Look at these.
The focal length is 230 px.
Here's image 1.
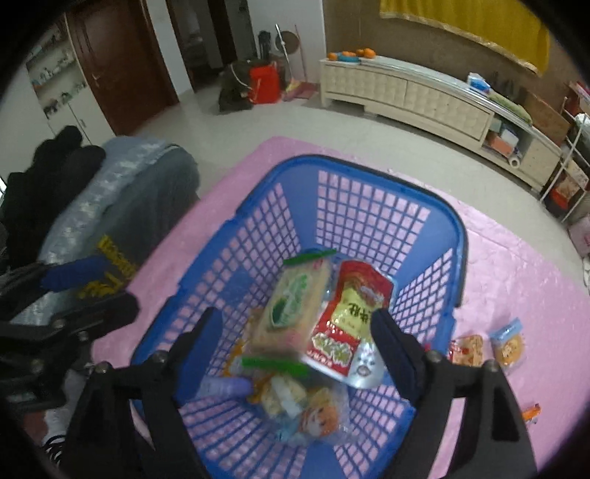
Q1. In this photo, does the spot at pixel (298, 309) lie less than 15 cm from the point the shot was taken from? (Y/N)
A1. N

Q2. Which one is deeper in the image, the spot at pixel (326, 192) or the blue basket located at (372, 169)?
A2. the spot at pixel (326, 192)

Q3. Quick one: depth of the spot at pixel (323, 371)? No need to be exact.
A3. 16 cm

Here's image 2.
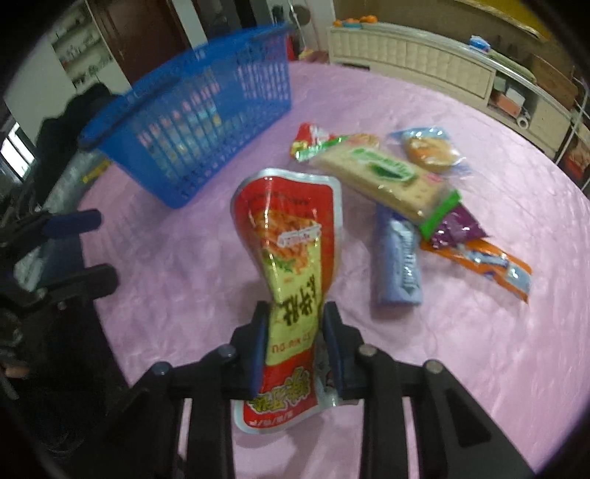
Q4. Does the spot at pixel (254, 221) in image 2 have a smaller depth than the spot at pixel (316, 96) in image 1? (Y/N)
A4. Y

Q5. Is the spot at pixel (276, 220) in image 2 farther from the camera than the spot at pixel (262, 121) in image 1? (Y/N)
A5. N

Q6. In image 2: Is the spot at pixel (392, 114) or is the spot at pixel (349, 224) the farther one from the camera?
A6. the spot at pixel (392, 114)

